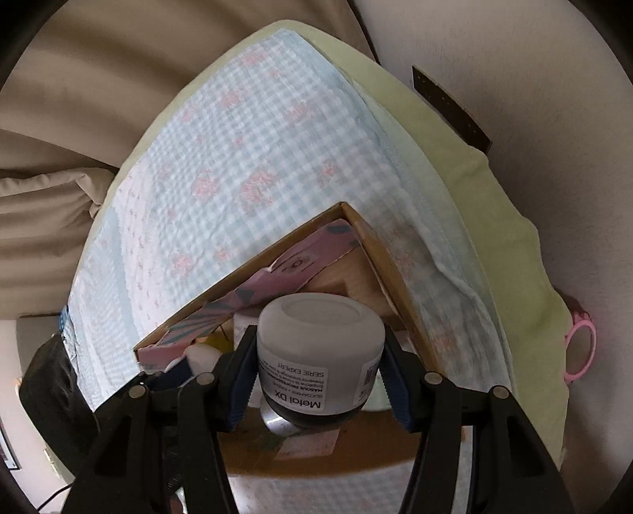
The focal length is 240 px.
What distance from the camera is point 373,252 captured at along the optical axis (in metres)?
0.127

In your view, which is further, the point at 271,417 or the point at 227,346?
the point at 227,346

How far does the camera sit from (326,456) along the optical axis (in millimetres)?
153

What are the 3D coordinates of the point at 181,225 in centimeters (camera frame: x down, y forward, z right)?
(-6.9, 33.3, -21.2)

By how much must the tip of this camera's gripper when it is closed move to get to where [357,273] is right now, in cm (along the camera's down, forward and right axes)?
(-3.4, 9.2, 3.6)

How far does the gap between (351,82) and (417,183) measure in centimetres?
15.5

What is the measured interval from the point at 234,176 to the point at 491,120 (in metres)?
0.419

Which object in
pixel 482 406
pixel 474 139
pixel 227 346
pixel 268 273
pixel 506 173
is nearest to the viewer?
pixel 482 406

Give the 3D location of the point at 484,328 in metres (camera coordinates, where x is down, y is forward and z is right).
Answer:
(0.053, 0.178, 0.151)

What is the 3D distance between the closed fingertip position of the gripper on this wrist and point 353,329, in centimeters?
5.0

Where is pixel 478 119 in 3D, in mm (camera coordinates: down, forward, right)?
(-272, 301, 291)

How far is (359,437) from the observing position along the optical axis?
159 mm

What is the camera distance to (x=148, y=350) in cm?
24.3

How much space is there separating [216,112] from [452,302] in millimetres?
425

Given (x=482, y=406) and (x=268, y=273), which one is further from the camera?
(x=268, y=273)

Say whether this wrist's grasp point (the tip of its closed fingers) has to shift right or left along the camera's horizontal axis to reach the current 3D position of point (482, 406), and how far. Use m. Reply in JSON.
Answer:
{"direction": "right", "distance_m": 0.053}

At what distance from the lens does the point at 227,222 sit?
0.292m

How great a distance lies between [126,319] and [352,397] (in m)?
0.571

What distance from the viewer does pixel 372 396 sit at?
0.154 meters

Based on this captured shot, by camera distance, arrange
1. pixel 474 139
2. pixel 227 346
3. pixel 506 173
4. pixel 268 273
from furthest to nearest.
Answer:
pixel 474 139 > pixel 506 173 > pixel 227 346 > pixel 268 273

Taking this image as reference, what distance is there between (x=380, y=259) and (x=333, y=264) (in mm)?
103

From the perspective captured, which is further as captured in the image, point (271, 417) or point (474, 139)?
point (474, 139)

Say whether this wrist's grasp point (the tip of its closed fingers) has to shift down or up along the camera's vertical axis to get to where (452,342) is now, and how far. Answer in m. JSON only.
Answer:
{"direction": "down", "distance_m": 0.030}

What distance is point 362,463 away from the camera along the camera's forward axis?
5.06 inches

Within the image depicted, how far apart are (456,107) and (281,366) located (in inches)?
20.98

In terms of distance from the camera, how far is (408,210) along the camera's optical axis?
0.208 metres

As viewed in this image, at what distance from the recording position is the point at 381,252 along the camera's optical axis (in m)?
0.138
